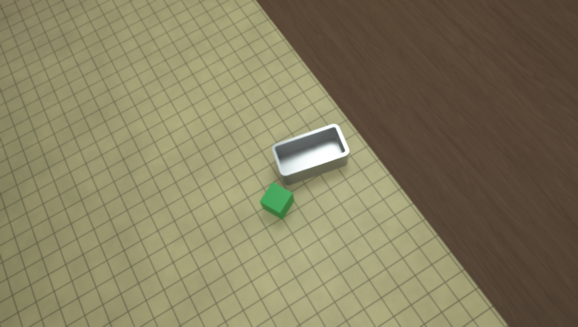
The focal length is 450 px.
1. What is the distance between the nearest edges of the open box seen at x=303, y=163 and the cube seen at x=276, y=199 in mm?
14
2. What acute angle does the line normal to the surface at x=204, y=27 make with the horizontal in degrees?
90
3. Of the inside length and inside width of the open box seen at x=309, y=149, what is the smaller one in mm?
43
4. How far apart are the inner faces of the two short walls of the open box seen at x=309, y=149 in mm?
90
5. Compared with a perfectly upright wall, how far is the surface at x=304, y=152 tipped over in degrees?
90
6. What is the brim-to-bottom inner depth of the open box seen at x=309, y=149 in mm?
34
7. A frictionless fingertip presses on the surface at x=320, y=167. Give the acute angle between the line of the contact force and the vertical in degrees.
89
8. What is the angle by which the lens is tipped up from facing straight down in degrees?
24
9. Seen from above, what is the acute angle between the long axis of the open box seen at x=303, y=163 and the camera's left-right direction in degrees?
18
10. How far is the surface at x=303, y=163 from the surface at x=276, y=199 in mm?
78
